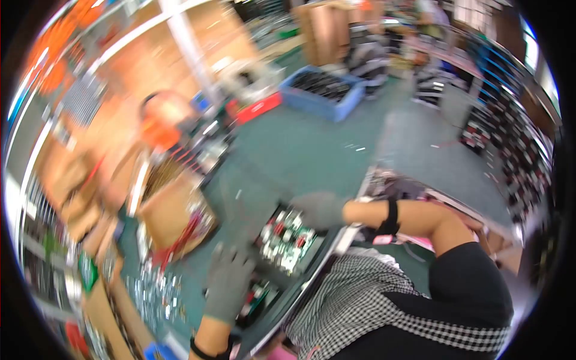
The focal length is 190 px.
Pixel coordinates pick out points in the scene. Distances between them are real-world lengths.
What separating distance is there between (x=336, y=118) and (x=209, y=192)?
0.48m

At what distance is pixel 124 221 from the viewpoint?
57.6 cm

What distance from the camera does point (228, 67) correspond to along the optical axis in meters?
0.70

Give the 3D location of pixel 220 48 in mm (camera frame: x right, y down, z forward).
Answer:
(-333, -640, 752)

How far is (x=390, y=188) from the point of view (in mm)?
782

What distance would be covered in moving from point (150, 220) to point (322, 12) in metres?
1.04

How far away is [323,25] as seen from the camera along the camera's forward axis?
1.995 feet

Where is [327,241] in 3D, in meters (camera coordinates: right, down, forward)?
(0.099, 0.159, 0.402)

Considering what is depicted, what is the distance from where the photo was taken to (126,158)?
0.54 meters

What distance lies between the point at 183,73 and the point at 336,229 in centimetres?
90.4

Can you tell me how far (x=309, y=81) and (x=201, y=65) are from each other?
1.405 feet

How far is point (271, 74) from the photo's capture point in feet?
2.44

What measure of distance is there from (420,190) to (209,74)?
865mm

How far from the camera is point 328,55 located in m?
0.73

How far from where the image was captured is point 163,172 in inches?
23.59

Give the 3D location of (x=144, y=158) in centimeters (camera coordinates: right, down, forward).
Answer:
(-52.6, -5.3, 54.4)

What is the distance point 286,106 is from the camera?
0.71m
